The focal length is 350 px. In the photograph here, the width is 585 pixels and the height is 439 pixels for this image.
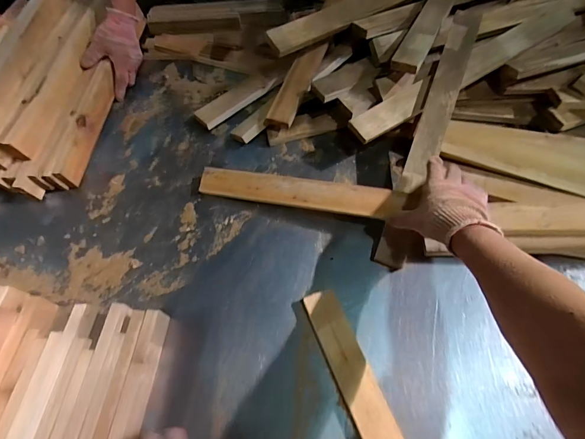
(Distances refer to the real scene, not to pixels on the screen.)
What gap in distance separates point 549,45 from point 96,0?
102.3cm

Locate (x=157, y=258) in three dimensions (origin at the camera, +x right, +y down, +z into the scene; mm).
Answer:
(-241, 70, 627)

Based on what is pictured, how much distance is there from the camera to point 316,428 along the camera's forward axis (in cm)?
48.3

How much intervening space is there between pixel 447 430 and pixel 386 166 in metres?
0.458

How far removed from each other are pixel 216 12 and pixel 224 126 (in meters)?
0.832

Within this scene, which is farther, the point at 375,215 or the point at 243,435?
the point at 375,215

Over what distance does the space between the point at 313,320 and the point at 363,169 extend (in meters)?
0.322

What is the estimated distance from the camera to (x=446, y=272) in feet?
1.934

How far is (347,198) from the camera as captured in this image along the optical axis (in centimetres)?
59.6

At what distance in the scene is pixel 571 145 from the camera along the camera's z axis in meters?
0.622

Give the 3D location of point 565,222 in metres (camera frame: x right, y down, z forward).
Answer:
(0.434, 0.004, 0.545)

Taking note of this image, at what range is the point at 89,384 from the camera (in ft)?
1.592

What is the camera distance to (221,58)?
86.4cm

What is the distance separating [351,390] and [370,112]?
0.486 meters

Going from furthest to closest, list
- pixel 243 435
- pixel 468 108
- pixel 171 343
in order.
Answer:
pixel 468 108 → pixel 171 343 → pixel 243 435

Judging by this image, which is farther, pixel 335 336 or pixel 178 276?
pixel 178 276

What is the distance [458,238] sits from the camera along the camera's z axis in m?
0.426

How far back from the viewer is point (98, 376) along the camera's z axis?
0.488m

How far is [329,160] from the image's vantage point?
0.718m

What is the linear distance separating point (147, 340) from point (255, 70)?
0.649 metres

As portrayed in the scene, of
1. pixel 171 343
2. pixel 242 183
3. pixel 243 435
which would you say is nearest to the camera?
pixel 243 435

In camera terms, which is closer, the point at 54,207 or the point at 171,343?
the point at 171,343

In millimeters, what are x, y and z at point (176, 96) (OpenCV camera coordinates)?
(-273, -290, 827)
